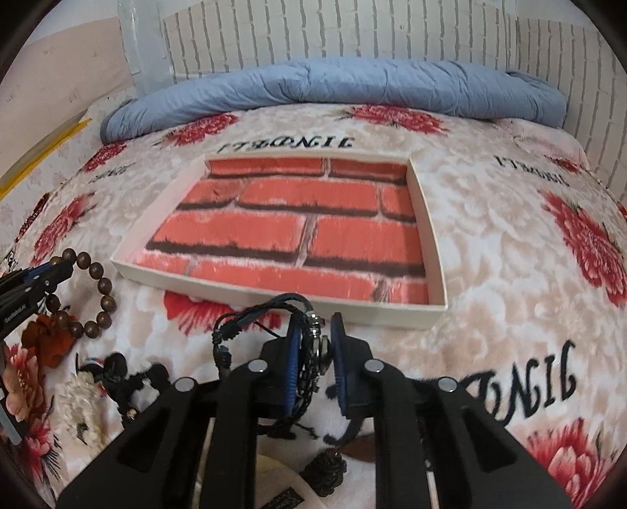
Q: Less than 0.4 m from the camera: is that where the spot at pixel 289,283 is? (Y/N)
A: Y
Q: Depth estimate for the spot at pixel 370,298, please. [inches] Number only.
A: 7.8
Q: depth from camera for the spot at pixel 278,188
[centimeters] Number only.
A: 31.3
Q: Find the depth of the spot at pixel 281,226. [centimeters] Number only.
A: 26.3
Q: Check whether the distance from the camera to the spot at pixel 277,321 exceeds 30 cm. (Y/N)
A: N
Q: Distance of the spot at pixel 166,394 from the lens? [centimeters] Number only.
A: 5.5
